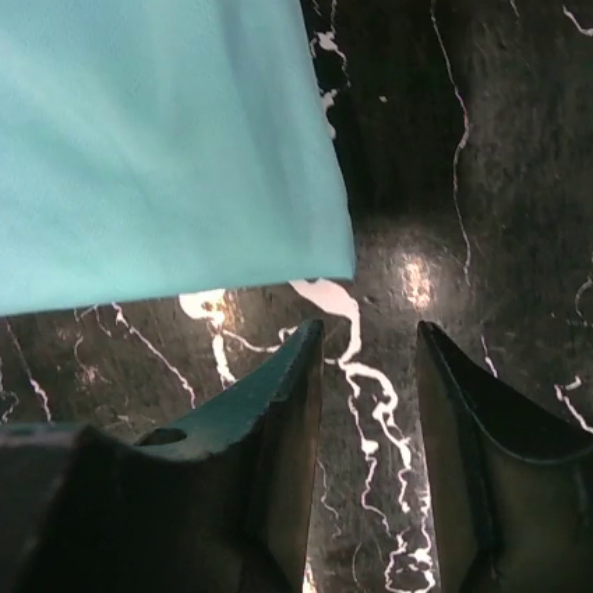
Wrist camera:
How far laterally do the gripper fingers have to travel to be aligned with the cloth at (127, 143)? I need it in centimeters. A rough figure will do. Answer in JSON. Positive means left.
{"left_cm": 7}
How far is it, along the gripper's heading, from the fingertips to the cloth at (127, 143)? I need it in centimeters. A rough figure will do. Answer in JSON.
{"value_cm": 5}
